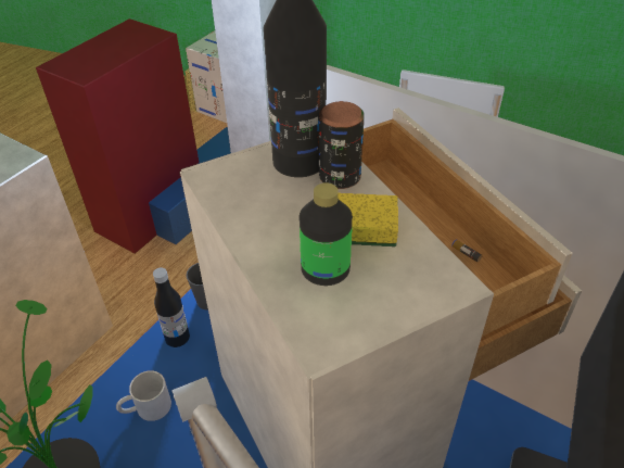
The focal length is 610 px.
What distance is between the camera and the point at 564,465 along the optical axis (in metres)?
1.23

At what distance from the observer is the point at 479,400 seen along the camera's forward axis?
134.8 cm

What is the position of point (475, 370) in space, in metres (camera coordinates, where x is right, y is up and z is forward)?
(0.255, -0.213, 0.958)

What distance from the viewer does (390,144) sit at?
3.821 ft

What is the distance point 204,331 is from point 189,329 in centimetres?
3.9

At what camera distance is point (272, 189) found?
95.1 cm

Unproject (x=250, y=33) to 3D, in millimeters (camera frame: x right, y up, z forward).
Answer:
(-232, 752, 2268)

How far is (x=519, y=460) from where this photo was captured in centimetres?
123.8

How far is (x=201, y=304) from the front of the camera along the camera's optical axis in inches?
59.89

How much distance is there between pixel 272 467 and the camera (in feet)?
3.88

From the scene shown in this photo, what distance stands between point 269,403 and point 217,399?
41.4 centimetres

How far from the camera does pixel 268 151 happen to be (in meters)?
1.02

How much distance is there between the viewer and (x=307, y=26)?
807 millimetres

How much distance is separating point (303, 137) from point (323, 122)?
0.183 ft

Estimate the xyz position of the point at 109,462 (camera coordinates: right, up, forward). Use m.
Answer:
(-0.417, -0.468, 1.256)
